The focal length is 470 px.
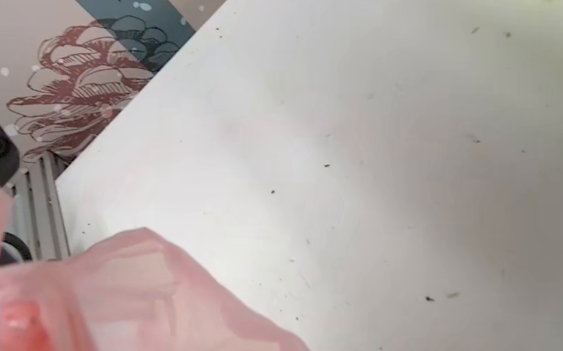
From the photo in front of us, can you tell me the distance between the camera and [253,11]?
0.553 metres

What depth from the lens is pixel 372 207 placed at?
1.216ft

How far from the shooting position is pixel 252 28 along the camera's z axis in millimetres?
538

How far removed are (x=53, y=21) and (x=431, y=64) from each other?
0.459 m

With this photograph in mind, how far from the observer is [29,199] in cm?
61.9

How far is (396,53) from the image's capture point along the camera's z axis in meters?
0.423

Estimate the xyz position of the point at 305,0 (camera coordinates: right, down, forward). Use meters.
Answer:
(0.024, -0.181, 0.514)

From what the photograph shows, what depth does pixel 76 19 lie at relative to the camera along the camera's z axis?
579mm

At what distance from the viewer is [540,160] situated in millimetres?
328

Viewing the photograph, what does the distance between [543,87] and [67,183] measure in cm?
52.9

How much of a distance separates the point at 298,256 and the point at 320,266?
2.1 centimetres

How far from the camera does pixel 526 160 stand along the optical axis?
33.2 centimetres

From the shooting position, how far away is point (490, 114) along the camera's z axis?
358 mm

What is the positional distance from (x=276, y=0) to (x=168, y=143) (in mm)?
200

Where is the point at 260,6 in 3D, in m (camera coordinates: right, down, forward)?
(-0.027, -0.188, 0.548)

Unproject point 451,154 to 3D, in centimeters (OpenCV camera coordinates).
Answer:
(12.1, -1.5, 35.9)
